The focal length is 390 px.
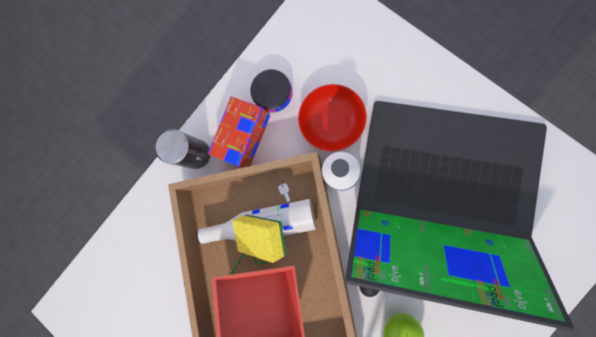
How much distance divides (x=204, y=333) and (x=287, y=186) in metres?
0.329

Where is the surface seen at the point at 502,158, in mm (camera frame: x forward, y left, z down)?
(735, -390, -19)

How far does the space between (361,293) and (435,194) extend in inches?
9.54

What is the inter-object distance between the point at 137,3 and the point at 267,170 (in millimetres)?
1226

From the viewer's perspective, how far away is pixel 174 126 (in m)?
1.503

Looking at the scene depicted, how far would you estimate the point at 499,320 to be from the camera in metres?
0.722

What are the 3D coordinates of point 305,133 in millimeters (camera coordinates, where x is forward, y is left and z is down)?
(775, -15, -71)

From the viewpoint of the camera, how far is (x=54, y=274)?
1518 millimetres

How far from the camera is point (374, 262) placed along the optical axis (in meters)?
0.632

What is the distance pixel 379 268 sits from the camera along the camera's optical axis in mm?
621

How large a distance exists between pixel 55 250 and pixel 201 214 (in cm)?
106.0

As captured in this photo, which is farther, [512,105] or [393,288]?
[512,105]

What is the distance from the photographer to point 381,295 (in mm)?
755

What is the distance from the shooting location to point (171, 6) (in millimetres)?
1550

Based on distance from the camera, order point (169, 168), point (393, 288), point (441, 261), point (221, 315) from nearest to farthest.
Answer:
point (393, 288) → point (441, 261) → point (221, 315) → point (169, 168)

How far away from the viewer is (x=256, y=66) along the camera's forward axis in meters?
0.832

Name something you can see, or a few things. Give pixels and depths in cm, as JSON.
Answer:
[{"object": "box", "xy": [239, 133], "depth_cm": 74.4}, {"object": "can", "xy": [181, 149], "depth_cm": 71.0}, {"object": "bottle", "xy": [341, 170], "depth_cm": 62.2}]

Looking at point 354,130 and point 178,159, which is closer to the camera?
point 178,159
